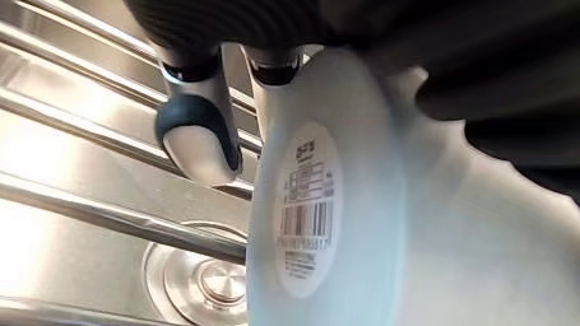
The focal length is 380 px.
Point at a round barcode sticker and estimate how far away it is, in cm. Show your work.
Pixel: (309, 178)
Edge pixels: (301, 297), (314, 123)
Size in the image = √((314 − 301)² + (297 − 123)²) = 174 px
True size ≈ 4.3 cm
Distance = focal length × true size / size in the image = 380 × 4.3 / 174 = 9.4 cm
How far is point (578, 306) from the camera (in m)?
0.080
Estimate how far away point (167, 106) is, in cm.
11.0
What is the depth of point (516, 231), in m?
0.079
